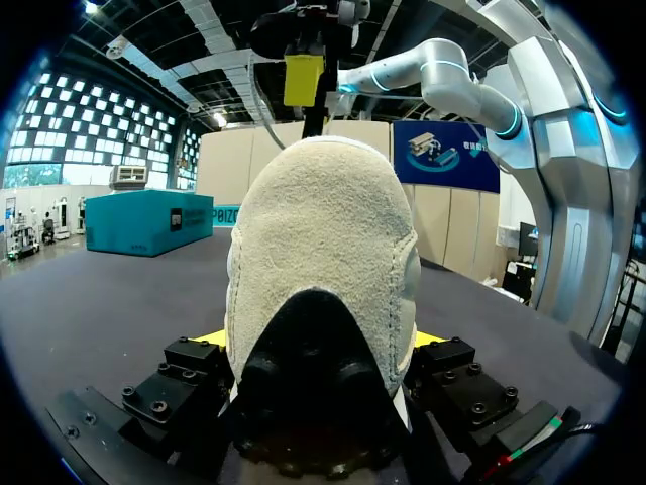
Which of point [474, 150] or point [403, 366] is the shorter distance from the camera?
a: point [474, 150] b: point [403, 366]
b
What depth does the camera see point [471, 232] at?
a: 2.1 m b: 0.4 m c: 0.7 m d: 1.2 m
a
Using depth, how far is point [142, 187] from point [403, 366]?
a: 3.5 m b: 6.3 m
a
Find the difference in distance from the camera, point [155, 142] versus point [258, 150].
a: 0.4 m b: 2.0 m c: 0.9 m
b
Give me the depth of point [142, 187].
a: 1.0 m b: 2.2 m
b
So how far away from us is point [245, 177] in this picture?
a: 2.3 m b: 3.9 m c: 6.5 m d: 10.9 m
a
